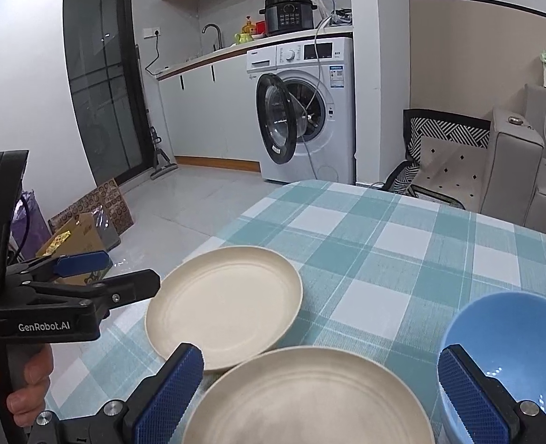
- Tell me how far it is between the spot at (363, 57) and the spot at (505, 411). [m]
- 1.385 metres
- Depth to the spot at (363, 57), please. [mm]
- 1118 millimetres
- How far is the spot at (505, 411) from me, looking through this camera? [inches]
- 1.8 inches
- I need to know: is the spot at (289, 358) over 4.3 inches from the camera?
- yes
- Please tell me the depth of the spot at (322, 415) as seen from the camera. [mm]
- 201 millimetres
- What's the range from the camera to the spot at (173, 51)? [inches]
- 88.0 inches
